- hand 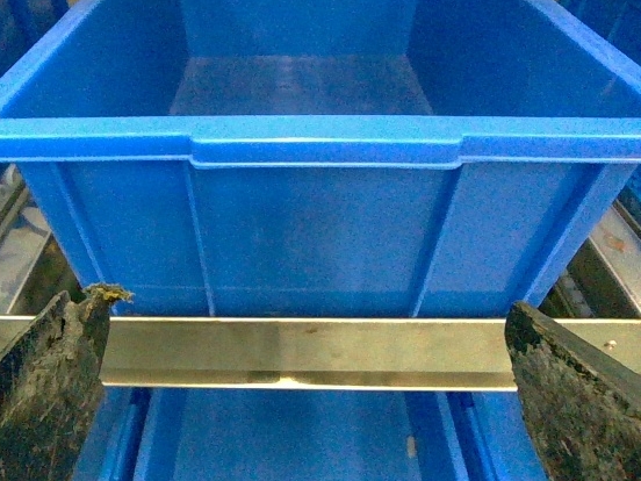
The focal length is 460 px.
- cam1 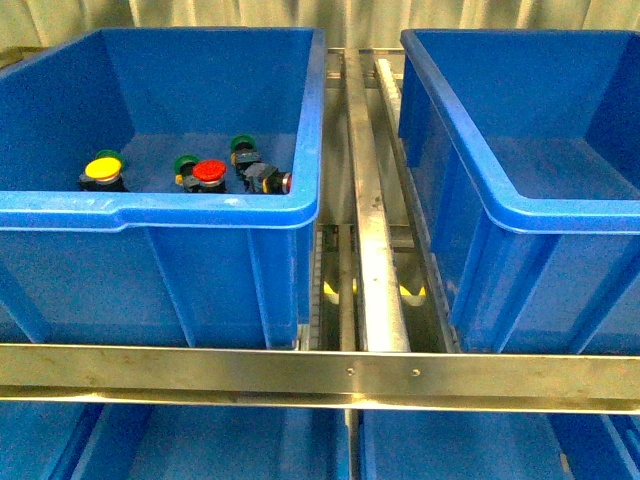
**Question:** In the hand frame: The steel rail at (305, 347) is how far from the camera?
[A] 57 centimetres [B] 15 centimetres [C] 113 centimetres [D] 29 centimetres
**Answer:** [D]

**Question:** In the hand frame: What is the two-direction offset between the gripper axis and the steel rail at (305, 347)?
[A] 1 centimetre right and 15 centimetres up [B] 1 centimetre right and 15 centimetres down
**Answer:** [B]

